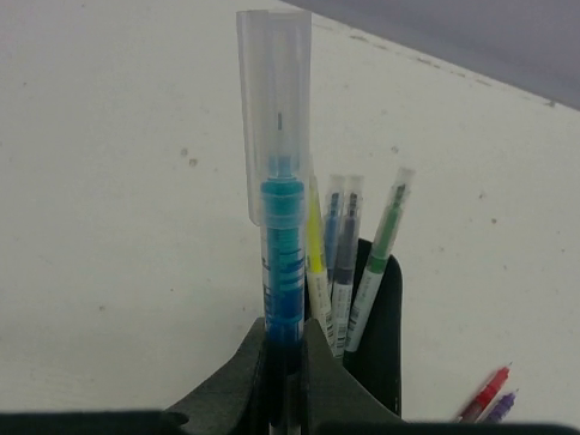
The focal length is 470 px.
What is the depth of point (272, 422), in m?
0.123
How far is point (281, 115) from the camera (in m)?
0.087
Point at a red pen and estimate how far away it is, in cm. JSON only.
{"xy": [481, 400], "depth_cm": 31.9}
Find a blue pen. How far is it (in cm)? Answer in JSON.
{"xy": [273, 131], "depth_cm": 8.9}
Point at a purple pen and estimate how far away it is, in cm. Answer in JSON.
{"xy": [505, 403], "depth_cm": 32.4}
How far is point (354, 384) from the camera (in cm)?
10.1
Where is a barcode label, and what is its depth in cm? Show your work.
Position in the image: (372, 279)
Opposite edges: (348, 350), (373, 273)
Span in the image = √((373 − 348)² + (350 − 273)²) = 81 px
True span ≈ 4.0 cm
Depth = focal length × true span / span in the image = 470 × 4.0 / 81 = 23.2 cm
